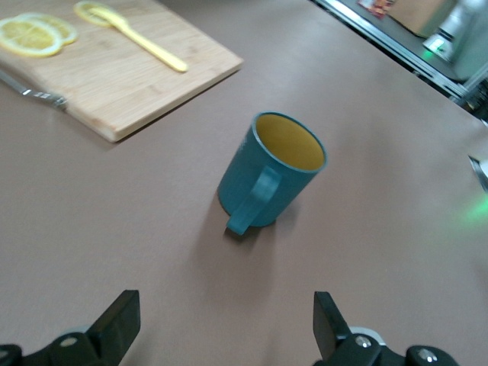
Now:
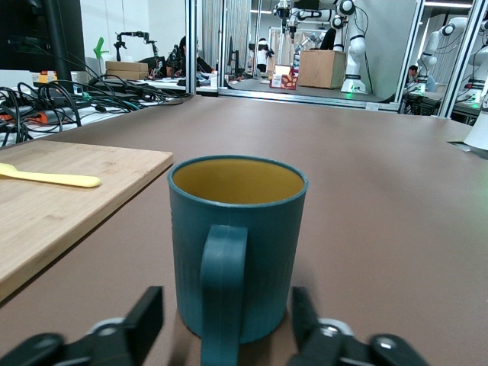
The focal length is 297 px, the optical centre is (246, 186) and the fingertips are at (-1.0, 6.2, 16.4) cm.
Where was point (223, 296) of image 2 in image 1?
[255, 203]
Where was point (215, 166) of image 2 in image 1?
[281, 123]
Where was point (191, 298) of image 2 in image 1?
[231, 193]
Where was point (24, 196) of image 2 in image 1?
[133, 58]
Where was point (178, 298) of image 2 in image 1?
[221, 188]
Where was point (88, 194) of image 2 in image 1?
[176, 77]
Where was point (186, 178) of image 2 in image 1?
[262, 124]
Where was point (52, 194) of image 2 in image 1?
[152, 64]
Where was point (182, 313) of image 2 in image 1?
[221, 198]
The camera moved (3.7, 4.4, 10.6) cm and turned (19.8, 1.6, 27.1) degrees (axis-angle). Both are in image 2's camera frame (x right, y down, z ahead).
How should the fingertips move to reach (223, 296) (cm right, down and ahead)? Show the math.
In image 1: (255, 203)
Lens distortion: small
Without the rotation = (255, 203) rotated by (-19.8, -1.6, -27.1) degrees = (280, 304)
Parallax in x = 280 - 223 = 57 px
Pixels from centre = 280 - 246 = 34 px
Depth = (focal length * move right - pixels from centre * move ahead) / parallax = (297 * 3.7 - 34 * 10.6) / 57 = (1098.9 - 360.4) / 57 = 738.5 / 57 = 13.0 cm
Right of the camera = (x - centre x) * depth / focal length = (223 - 246) * 13.0 / 297 = -1.0 cm
Down from the camera = (y - centre y) * depth / focal length = (296 - 186) * 13.0 / 297 = 4.8 cm
From the fingertips = (right, down, depth) - fingertips = (-1.0, 4.8, 13.0) - (-1.0, 6.2, 16.4) = (0.0, -1.4, -3.4) cm
Between the fingers? maybe
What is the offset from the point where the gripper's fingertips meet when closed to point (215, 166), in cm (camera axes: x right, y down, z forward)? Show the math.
In image 1: (281, 123)
Lens distortion: small
Without the rotation = (281, 123) rotated by (-19.8, -1.6, -27.1) degrees = (264, 216)
Parallax in y = 216 - 166 = 50 px
Pixels from centre = 216 - 186 = 30 px
Depth = (focal length * move down - pixels from centre * move ahead) / parallax = (297 * 4.4 - 30 * 10.6) / 50 = (1306.8 - 318) / 50 = 988.8 / 50 = 19.8 cm
Right of the camera = (x - centre x) * depth / focal length = (215 - 246) * 19.8 / 297 = -2.1 cm
Down from the camera = (y - centre y) * depth / focal length = (166 - 186) * 19.8 / 297 = -1.3 cm
From the fingertips = (right, down, depth) - fingertips = (-2.1, -1.3, 19.8) - (-1.0, 6.2, 16.4) = (-1.1, -7.5, 3.4) cm
Between the fingers? no
